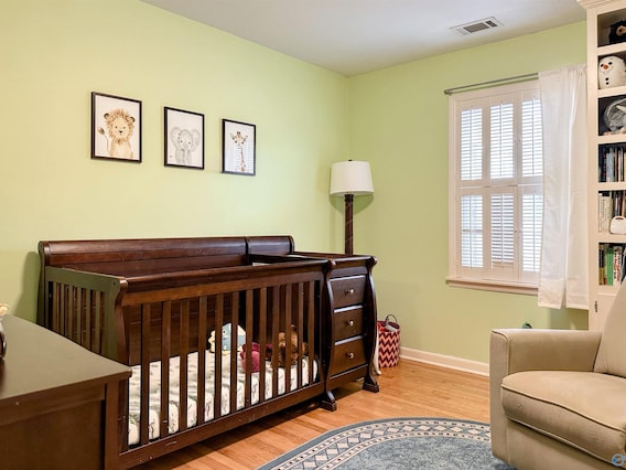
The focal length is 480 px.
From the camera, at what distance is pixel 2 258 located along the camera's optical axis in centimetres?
227

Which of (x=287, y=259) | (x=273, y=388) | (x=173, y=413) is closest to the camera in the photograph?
(x=173, y=413)

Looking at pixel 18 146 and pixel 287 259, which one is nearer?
pixel 18 146

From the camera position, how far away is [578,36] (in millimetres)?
3116

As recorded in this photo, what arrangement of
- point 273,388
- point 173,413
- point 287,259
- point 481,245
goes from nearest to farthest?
point 173,413, point 273,388, point 287,259, point 481,245

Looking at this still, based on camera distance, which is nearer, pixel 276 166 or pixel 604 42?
pixel 604 42

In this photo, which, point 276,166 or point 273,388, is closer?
point 273,388

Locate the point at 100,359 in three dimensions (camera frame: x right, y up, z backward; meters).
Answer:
(-0.44, -0.26, -0.99)

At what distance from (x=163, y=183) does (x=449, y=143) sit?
2.13 m

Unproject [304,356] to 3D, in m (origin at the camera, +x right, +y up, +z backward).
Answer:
(-0.05, -0.71, -2.80)

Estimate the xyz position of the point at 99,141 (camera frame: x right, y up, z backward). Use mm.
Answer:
(-1162, 508, -2600)

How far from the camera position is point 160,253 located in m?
2.74

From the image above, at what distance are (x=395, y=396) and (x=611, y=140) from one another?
1.91 meters

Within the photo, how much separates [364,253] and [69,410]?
3.49m

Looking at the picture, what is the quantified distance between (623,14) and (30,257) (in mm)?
3373

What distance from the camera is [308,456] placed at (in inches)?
86.9

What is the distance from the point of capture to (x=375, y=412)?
9.06 feet

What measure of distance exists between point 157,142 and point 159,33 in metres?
0.65

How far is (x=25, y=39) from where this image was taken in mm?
2328

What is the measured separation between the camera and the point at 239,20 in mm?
3058

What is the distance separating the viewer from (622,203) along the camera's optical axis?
2635 mm

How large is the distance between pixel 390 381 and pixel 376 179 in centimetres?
168

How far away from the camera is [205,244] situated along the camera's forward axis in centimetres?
297
